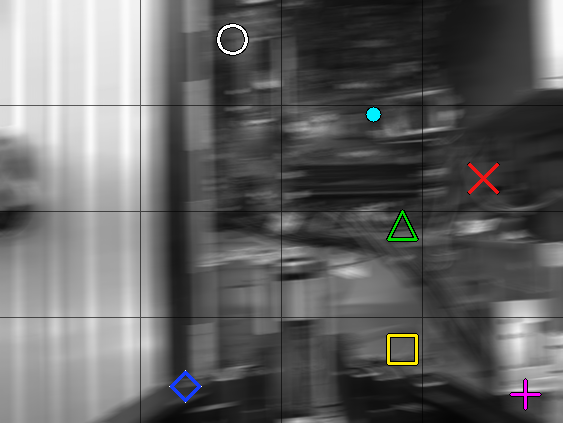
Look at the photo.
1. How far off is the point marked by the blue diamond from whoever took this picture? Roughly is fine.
The point marked by the blue diamond sits about 0.11 m away.
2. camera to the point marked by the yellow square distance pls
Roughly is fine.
It's roughly 0.39 m from the lens.
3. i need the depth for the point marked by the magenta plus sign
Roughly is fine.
Around 0.25 m.
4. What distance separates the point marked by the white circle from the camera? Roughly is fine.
I'd say 0.37 m.
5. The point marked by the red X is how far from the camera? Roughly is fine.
Estimated at 0.39 m.
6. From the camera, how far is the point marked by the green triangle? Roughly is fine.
0.38 m.
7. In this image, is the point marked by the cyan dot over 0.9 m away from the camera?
Nope.
